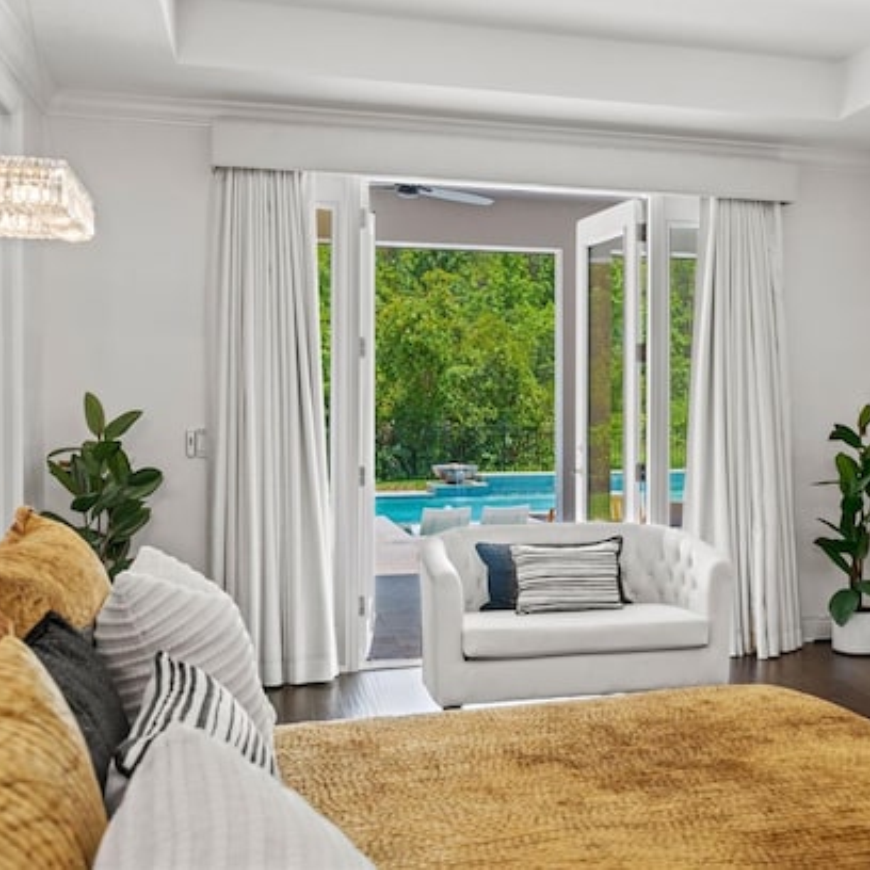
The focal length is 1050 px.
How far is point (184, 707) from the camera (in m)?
1.548
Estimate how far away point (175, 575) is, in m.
2.213
